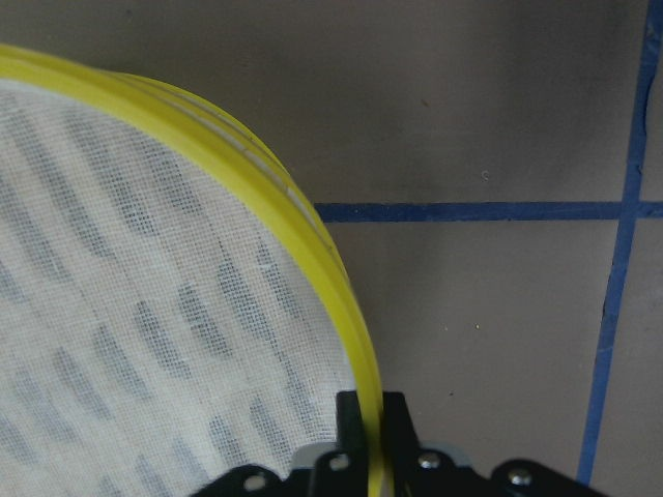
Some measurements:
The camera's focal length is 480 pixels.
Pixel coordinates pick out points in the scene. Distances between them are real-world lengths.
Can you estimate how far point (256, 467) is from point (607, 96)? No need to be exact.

0.25 m

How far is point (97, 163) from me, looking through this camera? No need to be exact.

0.15 m

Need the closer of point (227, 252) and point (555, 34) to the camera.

point (227, 252)

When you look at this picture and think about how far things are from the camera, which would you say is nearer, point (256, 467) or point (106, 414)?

point (256, 467)

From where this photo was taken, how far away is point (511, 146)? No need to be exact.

0.25 m

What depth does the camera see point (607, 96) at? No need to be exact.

0.25 m

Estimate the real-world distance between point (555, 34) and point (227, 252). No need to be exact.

0.20 m

